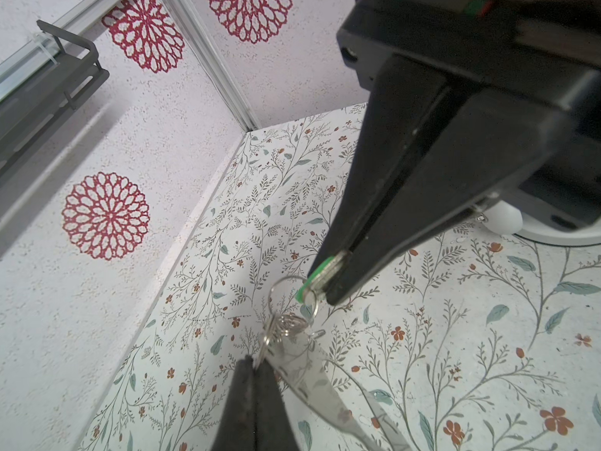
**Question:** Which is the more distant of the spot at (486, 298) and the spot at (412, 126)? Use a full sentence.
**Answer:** Of the spot at (486, 298) and the spot at (412, 126), the camera is farther from the spot at (486, 298).

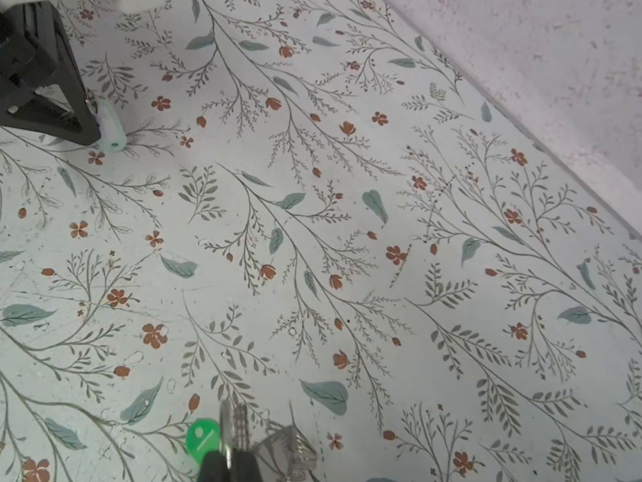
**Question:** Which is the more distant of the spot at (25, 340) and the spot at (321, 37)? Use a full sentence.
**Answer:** Of the spot at (25, 340) and the spot at (321, 37), the camera is farther from the spot at (321, 37).

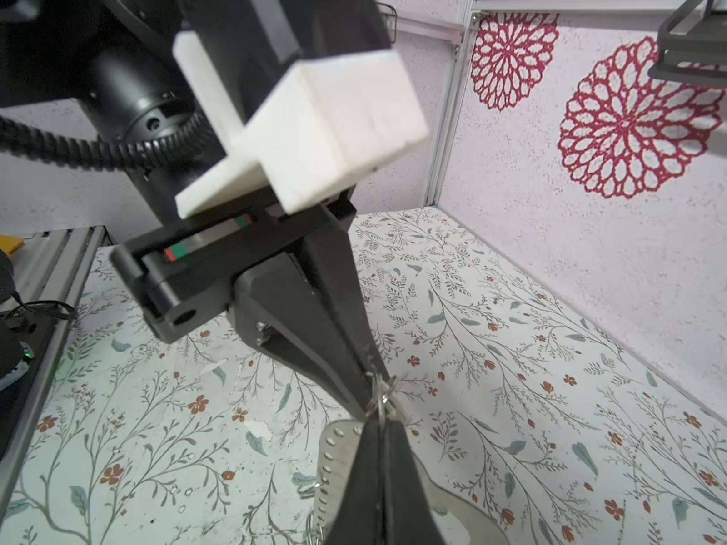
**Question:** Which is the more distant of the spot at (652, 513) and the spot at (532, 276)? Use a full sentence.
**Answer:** Of the spot at (652, 513) and the spot at (532, 276), the camera is farther from the spot at (532, 276).

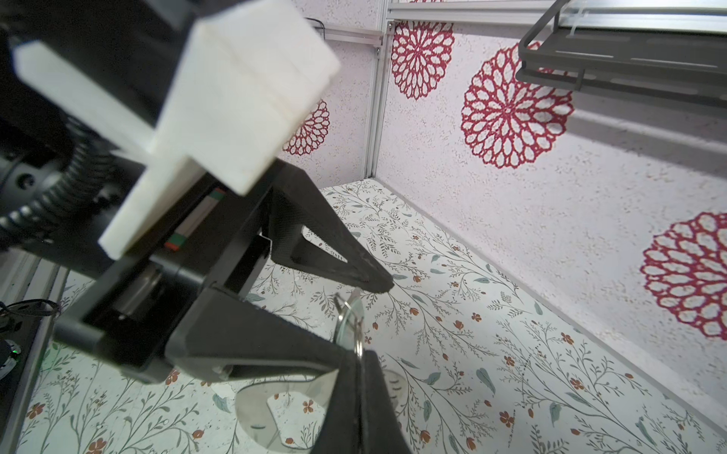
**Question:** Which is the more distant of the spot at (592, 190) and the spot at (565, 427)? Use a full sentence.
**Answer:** Of the spot at (592, 190) and the spot at (565, 427), the camera is farther from the spot at (592, 190).

